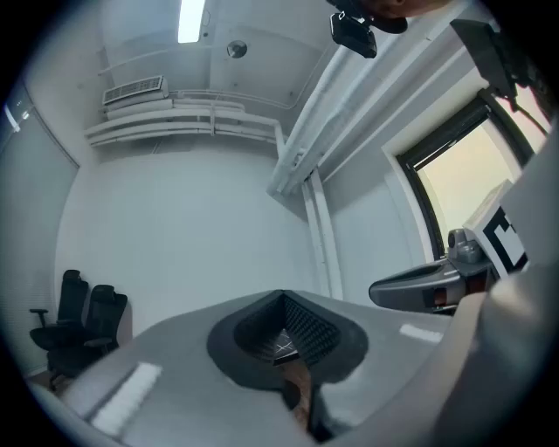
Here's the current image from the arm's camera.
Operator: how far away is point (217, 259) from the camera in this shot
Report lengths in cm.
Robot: Approx. 115.7 cm
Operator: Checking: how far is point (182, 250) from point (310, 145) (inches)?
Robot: Approx. 58.4 in
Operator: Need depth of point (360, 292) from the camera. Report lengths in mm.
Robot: Approx. 962 mm
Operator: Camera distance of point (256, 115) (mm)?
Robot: Approx. 1243 mm
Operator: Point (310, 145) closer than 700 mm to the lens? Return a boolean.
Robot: False
